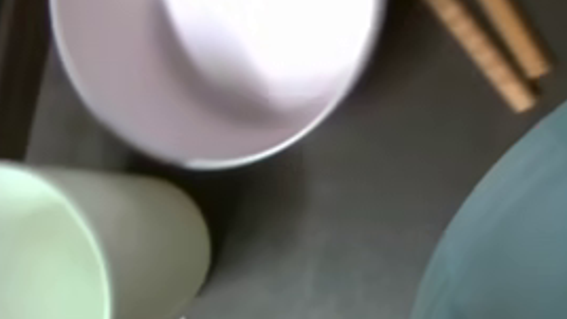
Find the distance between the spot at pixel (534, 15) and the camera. About 0.244 m
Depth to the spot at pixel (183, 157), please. About 0.249 m
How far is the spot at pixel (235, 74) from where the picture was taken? About 0.288 m
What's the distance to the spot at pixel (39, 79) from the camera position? About 0.322 m
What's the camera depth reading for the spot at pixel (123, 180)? About 0.270 m
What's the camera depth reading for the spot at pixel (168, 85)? About 0.292 m
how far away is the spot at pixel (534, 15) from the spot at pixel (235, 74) About 0.120 m
